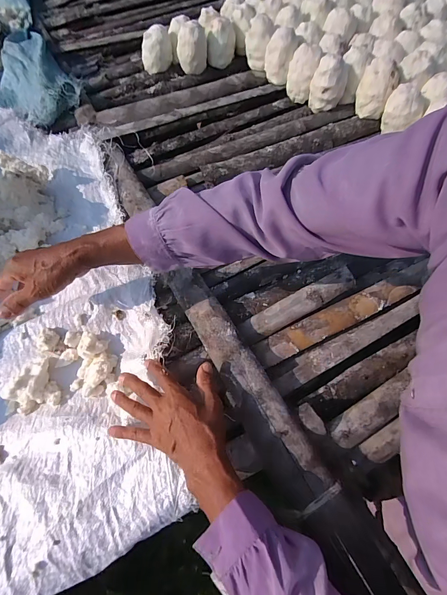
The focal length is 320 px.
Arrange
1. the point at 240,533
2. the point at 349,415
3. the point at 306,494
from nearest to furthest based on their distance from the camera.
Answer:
the point at 240,533
the point at 306,494
the point at 349,415

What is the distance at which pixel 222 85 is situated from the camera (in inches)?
31.41

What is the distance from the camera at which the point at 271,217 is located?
31.8 centimetres

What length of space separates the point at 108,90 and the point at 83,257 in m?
0.652

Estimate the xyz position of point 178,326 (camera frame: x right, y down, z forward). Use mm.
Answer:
(-76, 49, 539)

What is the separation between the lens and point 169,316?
561 millimetres

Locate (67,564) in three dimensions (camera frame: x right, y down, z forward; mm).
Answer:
(-190, 325, 387)

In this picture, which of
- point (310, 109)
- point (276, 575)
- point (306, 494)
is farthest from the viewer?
point (310, 109)

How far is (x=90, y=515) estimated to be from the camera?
15.77 inches

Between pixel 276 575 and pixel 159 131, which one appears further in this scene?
pixel 159 131

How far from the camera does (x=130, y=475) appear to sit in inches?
16.49

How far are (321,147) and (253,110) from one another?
0.196 meters

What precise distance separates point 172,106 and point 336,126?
0.383 m

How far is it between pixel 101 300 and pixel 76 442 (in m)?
0.224

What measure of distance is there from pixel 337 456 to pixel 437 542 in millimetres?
222

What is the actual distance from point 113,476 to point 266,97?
85.6 cm

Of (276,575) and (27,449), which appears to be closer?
(276,575)

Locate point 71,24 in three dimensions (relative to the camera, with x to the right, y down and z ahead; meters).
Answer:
(-0.442, -0.793, 0.926)

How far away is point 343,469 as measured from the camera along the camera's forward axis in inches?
16.84

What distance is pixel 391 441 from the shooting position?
44.4 cm

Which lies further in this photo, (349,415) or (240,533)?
(349,415)

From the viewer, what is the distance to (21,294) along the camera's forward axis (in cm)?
39.7

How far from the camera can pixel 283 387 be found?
1.541 feet
